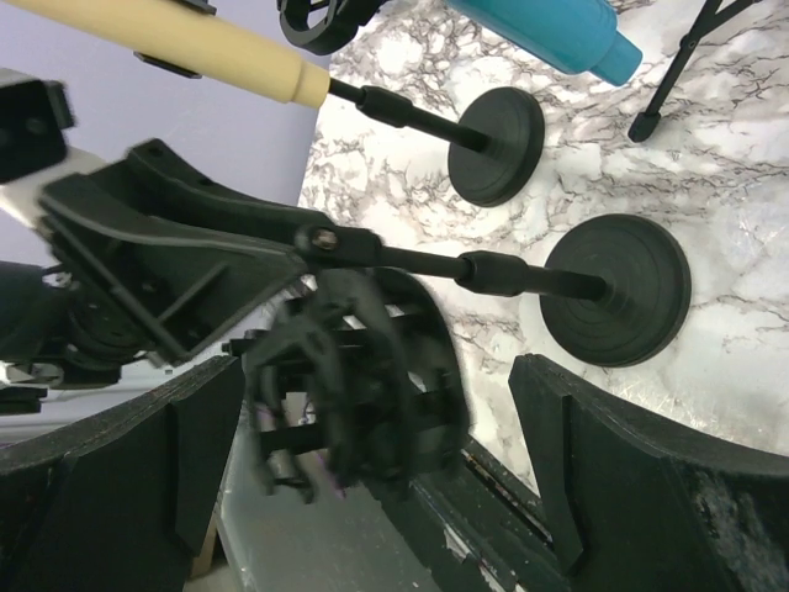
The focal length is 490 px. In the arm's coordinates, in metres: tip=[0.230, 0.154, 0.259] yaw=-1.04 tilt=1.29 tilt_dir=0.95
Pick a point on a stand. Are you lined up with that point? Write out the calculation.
Stand: pixel (710, 19)
Where the gripper would land if it went straight down: (448, 365)
Gap right in the image ≈ 0.038 m
Gap up in the image ≈ 0.201 m
Image right, in the arm's axes = (cos(yaw), sin(yaw)) = (cos(-1.04), sin(-1.04)) = (0.506, -0.862)
Image up, in the arm's axes = (-sin(yaw), cos(yaw)) = (0.862, 0.506)
Move = gap right × image right + gap up × image up = 0.038 × (0.506, -0.862) + 0.201 × (0.862, 0.506) = (0.192, 0.069) m
Goal = tip + move = (0.230, 0.154) + (0.192, 0.069) = (0.422, 0.223) m
Distance to move = √(0.192² + 0.069²) = 0.204 m
Lined up (within 0.02 m)? 0.204 ≥ 0.02, so no
